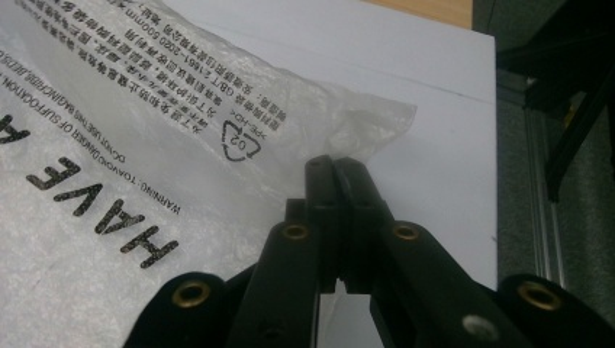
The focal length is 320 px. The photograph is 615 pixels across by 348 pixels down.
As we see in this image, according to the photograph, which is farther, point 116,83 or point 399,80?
point 399,80

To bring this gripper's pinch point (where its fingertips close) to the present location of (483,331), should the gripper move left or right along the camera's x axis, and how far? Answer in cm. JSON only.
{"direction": "right", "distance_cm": 1.8}

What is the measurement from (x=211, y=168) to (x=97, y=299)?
0.212 ft

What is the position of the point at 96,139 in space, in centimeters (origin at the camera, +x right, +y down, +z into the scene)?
(-8.5, -1.4, 12.6)

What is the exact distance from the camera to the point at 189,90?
0.467 ft

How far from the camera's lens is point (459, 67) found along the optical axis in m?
0.185

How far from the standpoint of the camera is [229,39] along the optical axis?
6.60 inches

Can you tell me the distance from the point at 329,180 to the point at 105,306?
98 millimetres

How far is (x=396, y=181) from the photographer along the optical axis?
0.151 m

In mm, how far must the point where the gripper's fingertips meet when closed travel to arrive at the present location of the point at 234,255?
45

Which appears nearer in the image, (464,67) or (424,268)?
(424,268)

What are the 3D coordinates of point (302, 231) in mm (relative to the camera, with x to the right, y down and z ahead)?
(-1, 14, 75)

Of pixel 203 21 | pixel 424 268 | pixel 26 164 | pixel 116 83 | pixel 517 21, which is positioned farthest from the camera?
pixel 517 21

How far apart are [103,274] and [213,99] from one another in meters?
0.083

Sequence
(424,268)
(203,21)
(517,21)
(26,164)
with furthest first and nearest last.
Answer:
(517,21)
(203,21)
(26,164)
(424,268)

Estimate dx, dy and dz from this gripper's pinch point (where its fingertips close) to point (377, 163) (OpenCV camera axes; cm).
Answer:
(2.6, -1.2, 4.1)

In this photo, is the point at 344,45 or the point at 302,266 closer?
the point at 302,266

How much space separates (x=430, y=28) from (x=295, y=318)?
0.200 metres

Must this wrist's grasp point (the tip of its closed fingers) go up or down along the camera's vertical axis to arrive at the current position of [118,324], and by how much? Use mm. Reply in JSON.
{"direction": "down", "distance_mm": 49}

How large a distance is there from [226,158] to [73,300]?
3.05 inches

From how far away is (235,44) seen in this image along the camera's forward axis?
167 mm

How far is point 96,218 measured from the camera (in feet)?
0.381

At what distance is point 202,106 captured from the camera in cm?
14.1

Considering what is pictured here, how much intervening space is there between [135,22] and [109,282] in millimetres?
111

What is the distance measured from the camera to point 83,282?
0.395 ft

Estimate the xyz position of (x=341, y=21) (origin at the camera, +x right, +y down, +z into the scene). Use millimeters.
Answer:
(20, -90, 186)

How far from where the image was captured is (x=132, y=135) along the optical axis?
13.3cm
